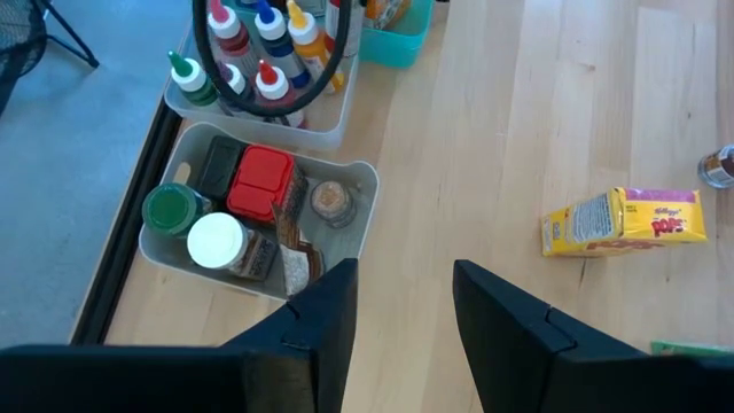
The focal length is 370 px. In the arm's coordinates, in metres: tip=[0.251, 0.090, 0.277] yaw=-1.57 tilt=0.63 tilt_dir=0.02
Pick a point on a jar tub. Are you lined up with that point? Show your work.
Jar tub: at (333, 202)
Where the gripper would land if lowered straight down: (385, 305)
Offset right in the picture ≈ -0.049 m
Offset up in the picture ≈ 0.094 m
Picture right, in the arm's axes = (cos(yaw), sin(yaw)) = (cos(-1.57), sin(-1.57)) = (0.001, -1.000)
Picture up, in the arm's axes = (-sin(yaw), cos(yaw)) = (1.000, 0.001)
Move = offset right × picture right + offset up × picture up = -0.049 × (0.001, -1.000) + 0.094 × (1.000, 0.001) = (0.094, 0.049) m
Goal = tip + move = (0.251, 0.090) + (0.094, 0.049) = (0.345, 0.139) m
Length of the move = √(0.094² + 0.049²) = 0.106 m
Lined up (within 0.02 m)? 0.106 ≥ 0.02, so no
